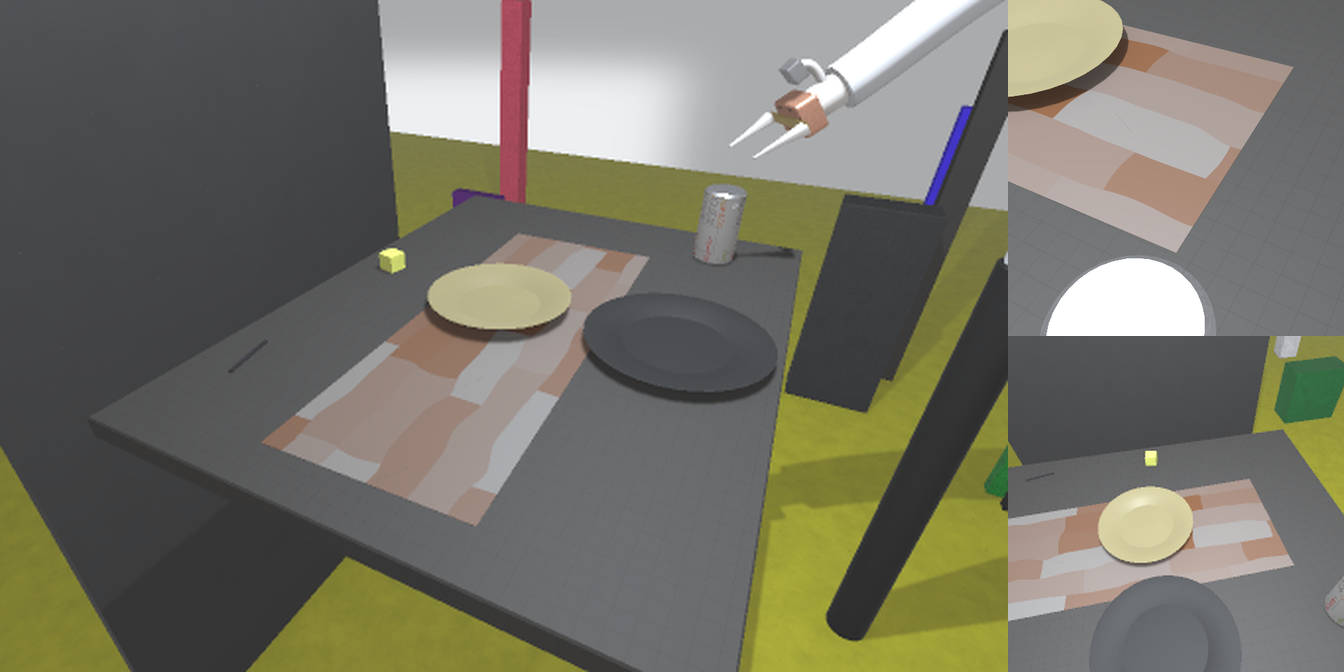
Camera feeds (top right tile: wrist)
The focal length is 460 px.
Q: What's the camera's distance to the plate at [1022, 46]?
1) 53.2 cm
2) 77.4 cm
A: 1
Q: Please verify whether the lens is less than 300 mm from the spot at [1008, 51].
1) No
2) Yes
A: 1
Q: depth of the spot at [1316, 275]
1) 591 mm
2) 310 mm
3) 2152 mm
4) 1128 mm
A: 2
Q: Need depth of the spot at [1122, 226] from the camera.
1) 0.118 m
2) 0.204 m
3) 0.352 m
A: 3
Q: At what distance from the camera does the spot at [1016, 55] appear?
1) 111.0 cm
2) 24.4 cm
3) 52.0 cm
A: 3
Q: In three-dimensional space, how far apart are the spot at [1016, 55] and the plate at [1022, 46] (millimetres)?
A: 18 mm
